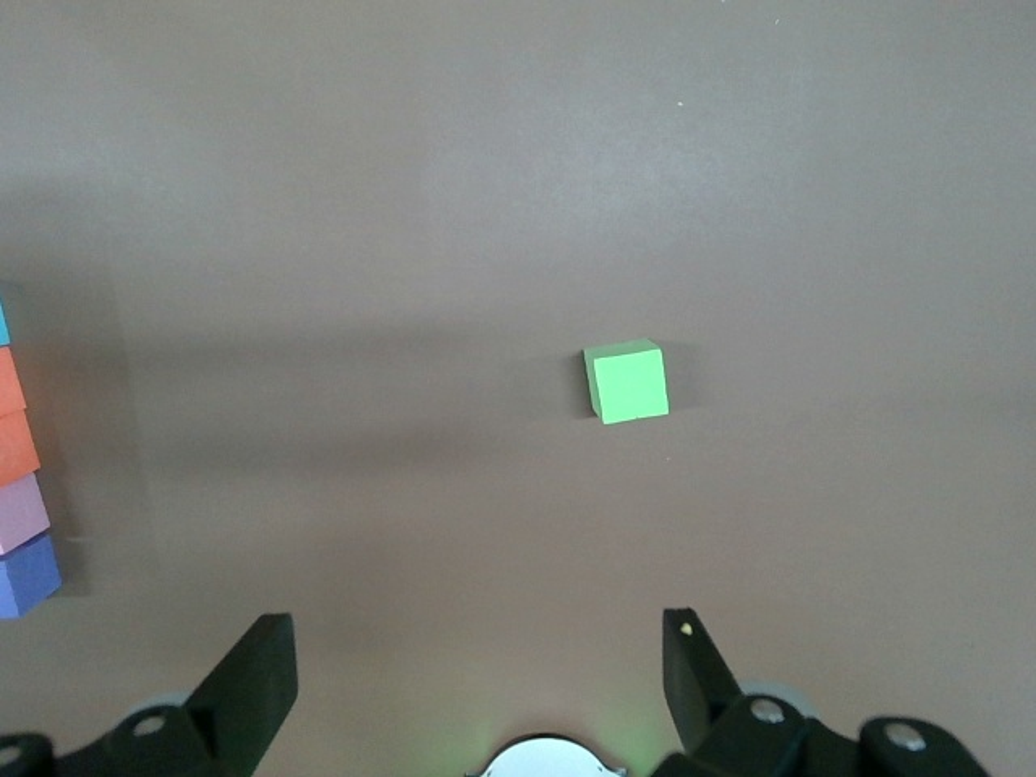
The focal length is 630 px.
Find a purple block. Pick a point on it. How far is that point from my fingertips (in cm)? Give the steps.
Where the fingertips would meet: pixel (480, 619), depth ≈ 16.4 cm
Purple block: pixel (23, 513), depth ≈ 59.7 cm
Forward = object depth - fingertip depth = 59.7 - 16.4 = 43.3 cm
Right of the fingertips ≈ -46.9 cm
Down from the fingertips ≈ 5.9 cm
Distance = √(forward² + right² + down²) = √(43.3² + (-46.9)² + 5.9²) = 64.1 cm
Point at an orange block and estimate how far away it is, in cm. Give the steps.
Pixel: (20, 460)
Edges: (20, 411), (20, 476)
Size in the image = 476 - 411 = 65 px
Actual size ≈ 6.2 cm
Depth = focal length × actual size / size in the image = 630 × 6.2 / 65 = 60.1 cm
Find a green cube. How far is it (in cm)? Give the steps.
Pixel: (627, 371)
Edges: (589, 387), (664, 375)
Size in the image = √((664 - 589)² + (387 - 375)²) = 76 px
Actual size ≈ 6.6 cm
Depth = focal length × actual size / size in the image = 630 × 6.6 / 76 = 54.7 cm
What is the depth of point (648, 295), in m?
0.581
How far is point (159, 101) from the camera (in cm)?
53.9
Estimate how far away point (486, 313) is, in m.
0.584
